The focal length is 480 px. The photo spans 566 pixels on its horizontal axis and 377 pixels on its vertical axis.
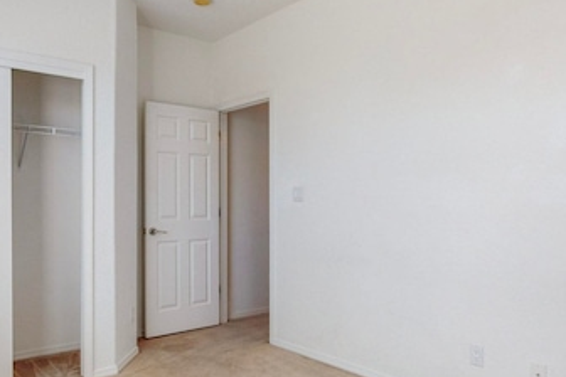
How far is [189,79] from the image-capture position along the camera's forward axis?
452 cm

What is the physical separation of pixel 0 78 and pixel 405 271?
277 cm

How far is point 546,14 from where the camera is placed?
8.38 feet

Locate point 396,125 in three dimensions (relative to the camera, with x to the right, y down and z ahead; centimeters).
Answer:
(71, -40, 318)

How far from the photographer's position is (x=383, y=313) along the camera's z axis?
3222 millimetres

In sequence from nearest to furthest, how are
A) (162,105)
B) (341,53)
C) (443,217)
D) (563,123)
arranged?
(563,123) → (443,217) → (341,53) → (162,105)

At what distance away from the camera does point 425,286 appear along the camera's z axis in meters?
3.01

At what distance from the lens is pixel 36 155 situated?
11.5 feet

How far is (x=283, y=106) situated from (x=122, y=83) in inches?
49.9

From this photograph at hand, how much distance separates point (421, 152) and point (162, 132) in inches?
87.7

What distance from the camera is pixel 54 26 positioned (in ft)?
9.97

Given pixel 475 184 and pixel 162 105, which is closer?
pixel 475 184

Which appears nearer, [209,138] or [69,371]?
[69,371]

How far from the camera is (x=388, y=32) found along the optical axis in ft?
10.6

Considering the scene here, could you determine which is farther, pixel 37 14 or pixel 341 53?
pixel 341 53

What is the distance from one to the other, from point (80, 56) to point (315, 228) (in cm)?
205

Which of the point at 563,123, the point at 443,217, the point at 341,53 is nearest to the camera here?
the point at 563,123

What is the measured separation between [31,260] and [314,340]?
224cm

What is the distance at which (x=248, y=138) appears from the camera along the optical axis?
4.99 meters

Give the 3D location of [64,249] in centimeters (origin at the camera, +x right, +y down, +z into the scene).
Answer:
(-173, 49, 367)

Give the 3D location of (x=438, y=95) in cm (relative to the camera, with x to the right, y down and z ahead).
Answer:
(91, -55, 297)

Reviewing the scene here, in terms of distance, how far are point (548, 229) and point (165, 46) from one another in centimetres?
338

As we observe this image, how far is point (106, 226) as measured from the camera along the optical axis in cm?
321
